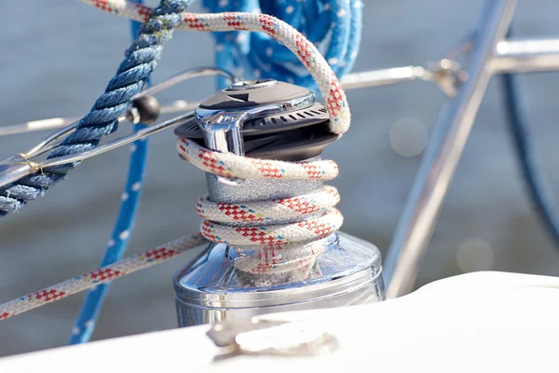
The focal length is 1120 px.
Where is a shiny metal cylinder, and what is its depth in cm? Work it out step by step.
Position in the image: (283, 290)
Edges: (173, 279), (380, 262)
Apparent size = sqrt((380 - 173)**2 + (279 - 262)**2) = 208 px
Physical size ~ 14.2 cm
Depth = focal length * physical size / apparent size = 1120 * 14.2 / 208 = 76.5 cm
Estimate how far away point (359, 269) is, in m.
0.77
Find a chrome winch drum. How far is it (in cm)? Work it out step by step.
Position in the image: (268, 139)
Edges: (255, 81), (279, 310)
Apparent size = sqrt((279 - 255)**2 + (310 - 81)**2) = 230 px
Physical size ~ 15.6 cm
Depth = focal length * physical size / apparent size = 1120 * 15.6 / 230 = 76.0 cm
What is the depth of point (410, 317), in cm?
71.7
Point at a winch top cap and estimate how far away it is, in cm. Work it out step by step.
Position in the image: (255, 94)
Edges: (200, 103), (310, 90)
Apparent size = sqrt((310 - 200)**2 + (103 - 90)**2) = 111 px
Physical size ~ 7.6 cm
Depth = focal length * physical size / apparent size = 1120 * 7.6 / 111 = 76.7 cm
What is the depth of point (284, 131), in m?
0.75
